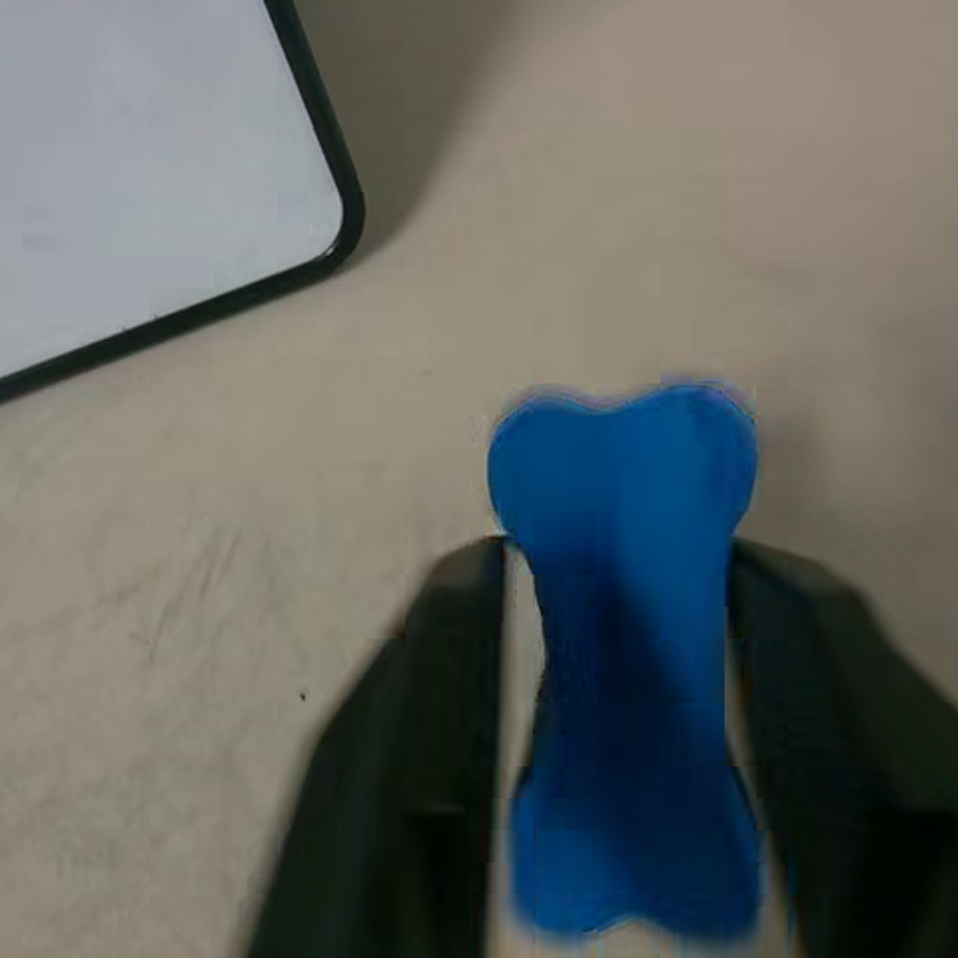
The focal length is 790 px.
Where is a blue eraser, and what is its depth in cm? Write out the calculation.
Pixel: (623, 497)
Opposite edges: (623, 402), (625, 917)
Apparent span = √((625 − 623)² + (917 − 402)²) = 515 px
True span ≈ 6.0 cm
Depth = focal length × true span ÷ apparent span = 790 × 6.0 ÷ 515 = 9.2 cm
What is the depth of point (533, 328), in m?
0.159
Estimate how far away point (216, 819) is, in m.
0.132
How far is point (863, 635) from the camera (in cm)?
7.3
